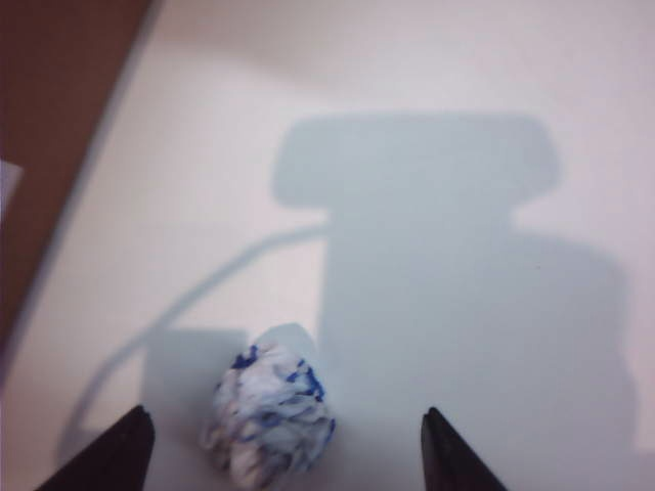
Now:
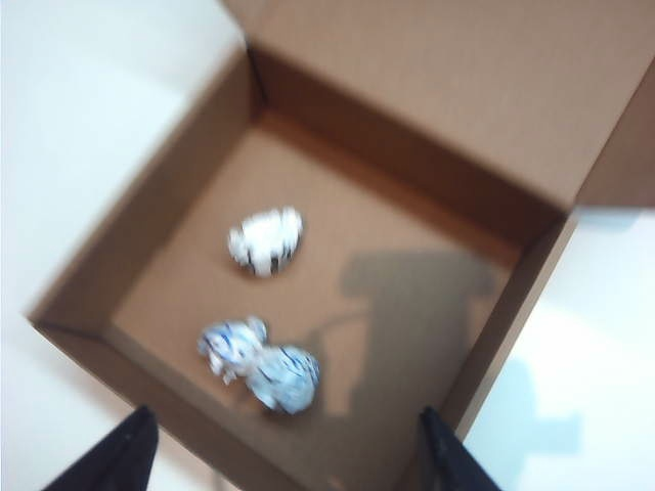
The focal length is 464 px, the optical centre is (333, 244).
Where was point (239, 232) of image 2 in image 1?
out of view
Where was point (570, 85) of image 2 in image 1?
out of view
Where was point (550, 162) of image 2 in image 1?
out of view
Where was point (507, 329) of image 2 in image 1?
out of view
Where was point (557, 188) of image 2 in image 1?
out of view
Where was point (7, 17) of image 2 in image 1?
out of view
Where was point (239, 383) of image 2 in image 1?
out of view
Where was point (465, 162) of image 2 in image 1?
out of view
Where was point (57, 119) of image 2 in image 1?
out of view
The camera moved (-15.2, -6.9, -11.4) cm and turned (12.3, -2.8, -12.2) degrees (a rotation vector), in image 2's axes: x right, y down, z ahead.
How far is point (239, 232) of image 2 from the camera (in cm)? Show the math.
Match in image 1: out of view, so can't triangulate
Depth by eye ≈ 27.0 cm
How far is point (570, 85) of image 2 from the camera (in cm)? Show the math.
Match in image 1: out of view, so can't triangulate
Depth by eye ≈ 23.9 cm
